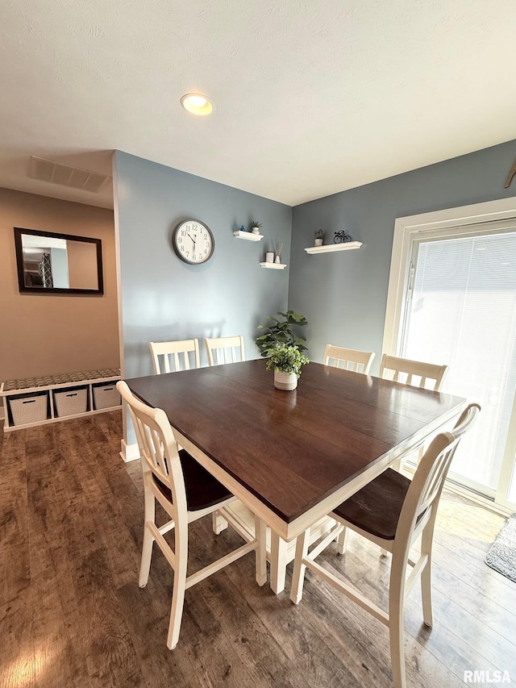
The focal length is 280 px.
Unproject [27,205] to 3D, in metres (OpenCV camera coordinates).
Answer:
(-2.50, -1.50, 3.05)

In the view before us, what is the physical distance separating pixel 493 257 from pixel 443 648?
2238mm

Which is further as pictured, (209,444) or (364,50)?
(364,50)

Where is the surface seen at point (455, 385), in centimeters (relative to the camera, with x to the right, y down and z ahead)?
(158, 33, 224)

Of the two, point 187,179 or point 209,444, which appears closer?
point 209,444

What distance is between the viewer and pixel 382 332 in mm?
2600

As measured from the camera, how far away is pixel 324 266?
10.1 feet

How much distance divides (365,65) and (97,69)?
126cm

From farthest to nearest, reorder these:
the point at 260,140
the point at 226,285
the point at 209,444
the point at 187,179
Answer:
1. the point at 226,285
2. the point at 187,179
3. the point at 260,140
4. the point at 209,444

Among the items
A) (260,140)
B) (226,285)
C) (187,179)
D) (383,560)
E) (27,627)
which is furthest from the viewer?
(226,285)

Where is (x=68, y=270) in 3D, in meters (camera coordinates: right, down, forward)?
(-2.26, -0.87, 3.34)

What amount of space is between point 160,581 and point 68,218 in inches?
145

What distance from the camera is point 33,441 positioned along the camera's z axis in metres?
2.66

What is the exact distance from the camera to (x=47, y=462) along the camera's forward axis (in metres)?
2.36

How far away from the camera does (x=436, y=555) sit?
163 centimetres

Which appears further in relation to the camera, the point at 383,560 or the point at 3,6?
the point at 383,560

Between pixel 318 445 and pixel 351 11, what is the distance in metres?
1.61

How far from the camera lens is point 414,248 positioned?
2398 mm

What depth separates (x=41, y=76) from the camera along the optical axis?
1.40 metres

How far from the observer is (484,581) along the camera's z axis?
58.1 inches

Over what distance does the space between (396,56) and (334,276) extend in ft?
6.07

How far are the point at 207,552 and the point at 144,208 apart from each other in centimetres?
248

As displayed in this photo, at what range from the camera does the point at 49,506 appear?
6.20 ft
